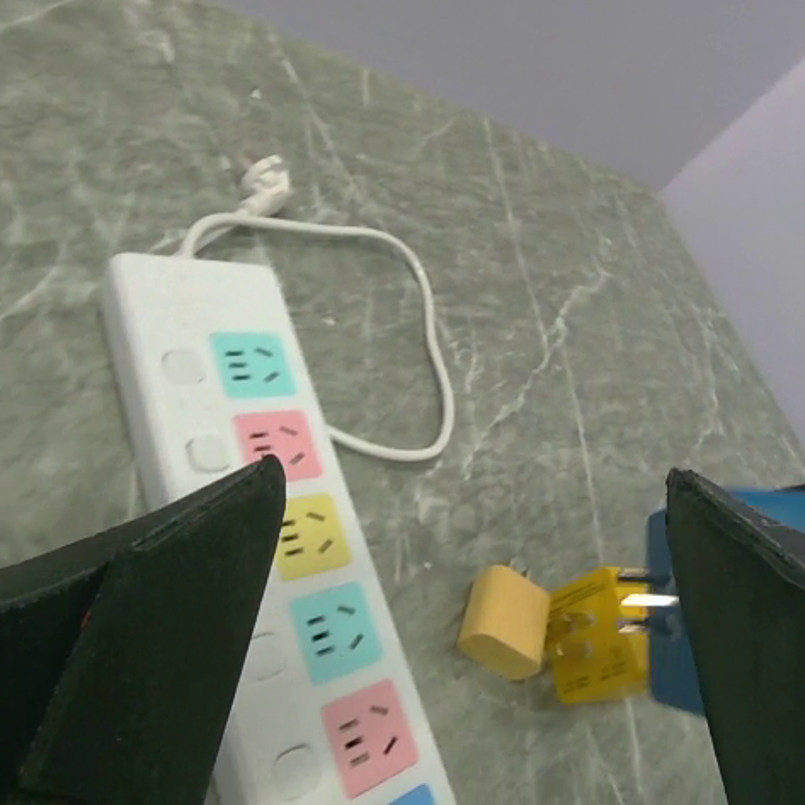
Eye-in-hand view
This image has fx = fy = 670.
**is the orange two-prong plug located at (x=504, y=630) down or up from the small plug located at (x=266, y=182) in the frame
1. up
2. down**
2

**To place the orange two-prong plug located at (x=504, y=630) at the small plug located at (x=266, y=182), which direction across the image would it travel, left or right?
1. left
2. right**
1

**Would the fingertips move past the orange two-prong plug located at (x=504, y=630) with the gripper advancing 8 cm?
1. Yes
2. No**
1

